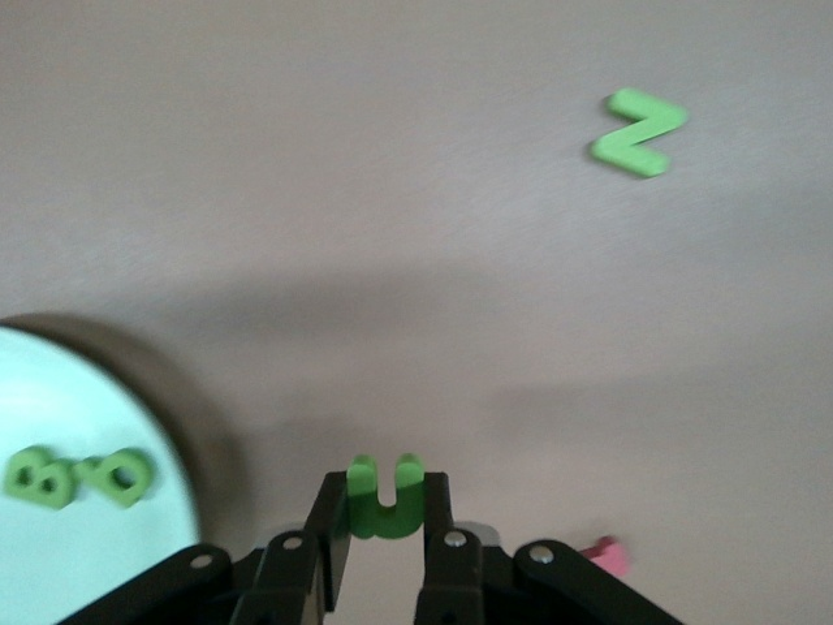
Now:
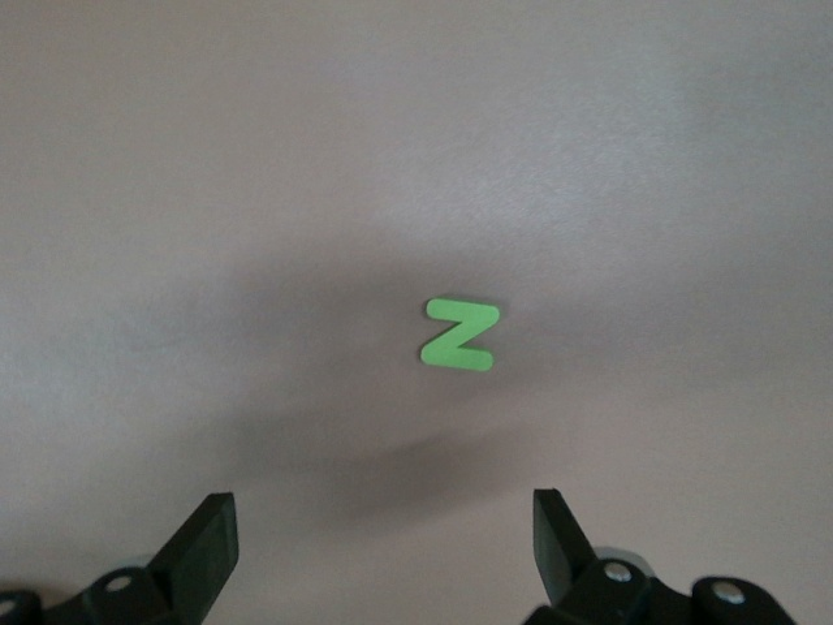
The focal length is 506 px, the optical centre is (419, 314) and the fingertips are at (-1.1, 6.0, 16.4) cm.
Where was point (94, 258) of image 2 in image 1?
out of view
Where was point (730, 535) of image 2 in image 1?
out of view
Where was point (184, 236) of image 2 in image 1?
out of view
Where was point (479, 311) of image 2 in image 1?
[668, 110]
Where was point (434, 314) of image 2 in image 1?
[620, 105]
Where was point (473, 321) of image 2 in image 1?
[659, 119]
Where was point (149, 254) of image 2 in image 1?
out of view
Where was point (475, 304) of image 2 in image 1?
[667, 101]
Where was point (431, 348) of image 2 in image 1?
[605, 141]
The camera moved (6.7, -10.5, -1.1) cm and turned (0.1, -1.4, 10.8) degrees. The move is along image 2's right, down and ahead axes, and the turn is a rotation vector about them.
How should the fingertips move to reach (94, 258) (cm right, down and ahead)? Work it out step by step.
Match in image 1: out of view, so can't triangulate
Estimated depth ~ 23.1 cm
Right of the camera ~ -15.0 cm
Down from the camera ~ -2.6 cm
From the fingertips = (right, down, depth) - fingertips = (-15.0, -2.6, 23.1) - (-1.1, 6.0, 16.4) = (-13.9, -8.6, 6.7) cm
Between the fingers? no
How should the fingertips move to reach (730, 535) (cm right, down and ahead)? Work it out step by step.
Match in image 1: out of view, so can't triangulate
Estimated depth ~ 23.6 cm
Right of the camera ~ 14.7 cm
Down from the camera ~ 10.5 cm
From the fingertips = (right, down, depth) - fingertips = (14.7, 10.5, 23.6) - (-1.1, 6.0, 16.4) = (15.8, 4.5, 7.2) cm
Between the fingers? no
